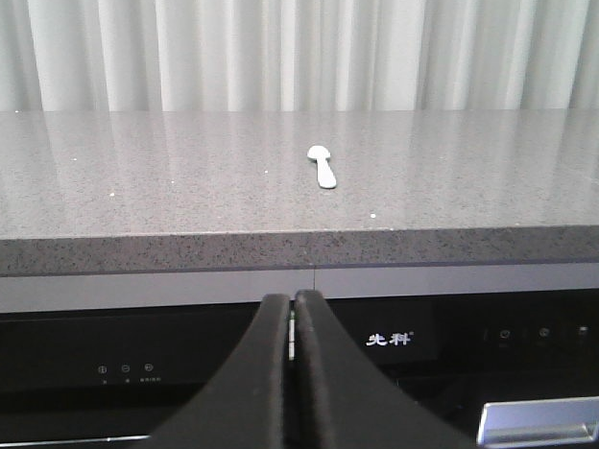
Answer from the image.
<question>How far does the surface at (20,112) sit from the surface at (479,50)?
A) 22.8 in
B) 39.3 in
C) 67.8 in
D) 13.2 in</question>
<answer>B) 39.3 in</answer>
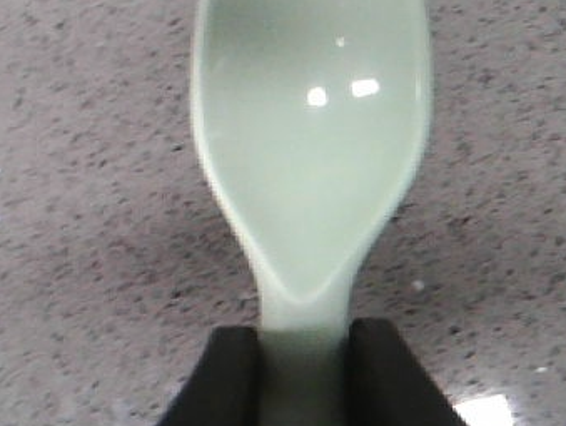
<question>How far does the surface at (249,82) sit from the surface at (159,144)?
A) 27.9 in
B) 13.7 in
C) 3.3 in
D) 6.7 in</question>
<answer>D) 6.7 in</answer>
